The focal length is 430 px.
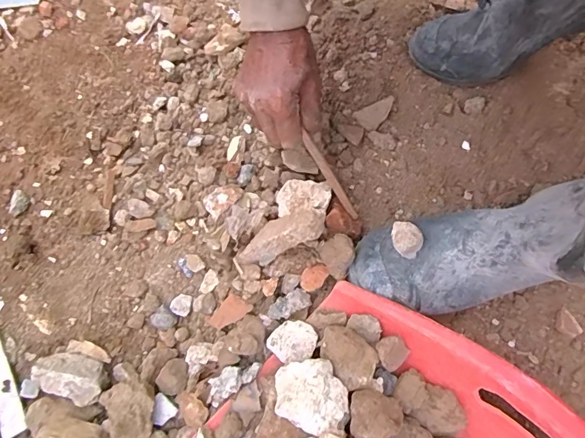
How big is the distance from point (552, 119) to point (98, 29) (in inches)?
25.95

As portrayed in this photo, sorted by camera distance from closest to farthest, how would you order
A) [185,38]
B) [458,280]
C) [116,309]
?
[458,280]
[116,309]
[185,38]

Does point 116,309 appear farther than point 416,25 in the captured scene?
No

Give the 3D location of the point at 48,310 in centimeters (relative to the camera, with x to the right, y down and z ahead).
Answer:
(-29.0, 10.9, 51.7)

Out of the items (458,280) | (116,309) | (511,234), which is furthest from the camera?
(116,309)

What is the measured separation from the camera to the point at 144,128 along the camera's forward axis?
0.587 m

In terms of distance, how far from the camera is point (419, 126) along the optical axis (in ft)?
1.858

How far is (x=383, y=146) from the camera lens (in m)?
0.551

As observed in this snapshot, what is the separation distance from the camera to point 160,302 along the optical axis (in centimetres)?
51.5

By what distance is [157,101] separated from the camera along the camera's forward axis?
58.3 centimetres

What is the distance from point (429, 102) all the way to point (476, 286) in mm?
263

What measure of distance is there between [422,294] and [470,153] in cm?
20.3

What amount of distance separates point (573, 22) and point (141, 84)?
1.808 feet

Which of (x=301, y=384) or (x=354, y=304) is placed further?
(x=354, y=304)

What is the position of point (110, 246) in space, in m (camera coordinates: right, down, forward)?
(-0.225, 0.034, 0.540)

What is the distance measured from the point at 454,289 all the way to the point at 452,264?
0.032 metres

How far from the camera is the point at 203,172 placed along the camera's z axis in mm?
531

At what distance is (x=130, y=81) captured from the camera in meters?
0.614

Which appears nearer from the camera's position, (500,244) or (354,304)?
(500,244)

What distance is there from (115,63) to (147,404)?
1.533 feet

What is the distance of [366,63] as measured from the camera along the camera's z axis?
60.8cm

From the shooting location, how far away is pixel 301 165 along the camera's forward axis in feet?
1.708

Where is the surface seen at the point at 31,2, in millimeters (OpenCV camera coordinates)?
(-404, -336, 673)
